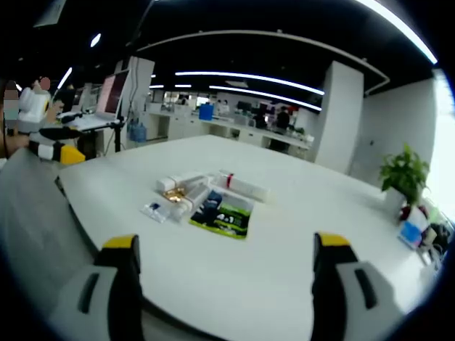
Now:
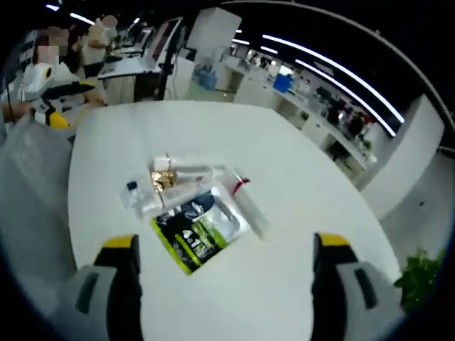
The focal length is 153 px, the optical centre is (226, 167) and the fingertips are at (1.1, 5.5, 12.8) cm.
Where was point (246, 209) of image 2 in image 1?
[242, 192]
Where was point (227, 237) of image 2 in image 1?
[246, 209]
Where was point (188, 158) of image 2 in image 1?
[183, 175]
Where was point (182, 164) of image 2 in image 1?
[184, 179]
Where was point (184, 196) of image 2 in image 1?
[202, 196]
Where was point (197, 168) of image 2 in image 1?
[197, 177]
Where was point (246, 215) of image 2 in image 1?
[245, 195]
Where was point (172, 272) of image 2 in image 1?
[226, 242]
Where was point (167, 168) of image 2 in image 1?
[173, 186]
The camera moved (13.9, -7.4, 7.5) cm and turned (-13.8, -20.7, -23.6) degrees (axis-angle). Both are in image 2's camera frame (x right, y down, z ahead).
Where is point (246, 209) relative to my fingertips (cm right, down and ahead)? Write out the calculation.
Same point in image 1: (242, 192)
Lens distortion: small
Without the rotation = (242, 192) rotated by (13.8, 20.7, 23.6) degrees = (296, 173)
Parallax in x = 296 - 246 = 50 px
Pixels from centre = 296 - 226 = 70 px
Depth = (focal length * move right - pixels from centre * move ahead) / parallax = (153 * 13.9 - 70 * 7.5) / 50 = (2126.7 - 525) / 50 = 1601.7 / 50 = 32.0 cm
Right of the camera: about 4.3 cm
Down from the camera: about 9.0 cm
Offset = (right, down, depth) - fingertips = (4.3, 9.0, 32.0) - (1.1, 5.5, 12.8) = (3.2, 3.5, 19.2) cm
Between the fingers? no
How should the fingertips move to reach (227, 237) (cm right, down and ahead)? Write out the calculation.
Same point in image 1: (246, 209)
Lens distortion: small
Without the rotation = (246, 209) rotated by (13.8, 20.7, 23.6) degrees = (291, 190)
Parallax in x = 291 - 227 = 64 px
Pixels from centre = 291 - 226 = 65 px
Depth = (focal length * move right - pixels from centre * move ahead) / parallax = (153 * 13.9 - 65 * 7.5) / 64 = (2126.7 - 487.5) / 64 = 1639.2 / 64 = 25.6 cm
Right of the camera: about 0.1 cm
Down from the camera: about 12.7 cm
Offset = (right, down, depth) - fingertips = (0.1, 12.7, 25.6) - (1.1, 5.5, 12.8) = (-1.0, 7.2, 12.8) cm
Between the fingers? no
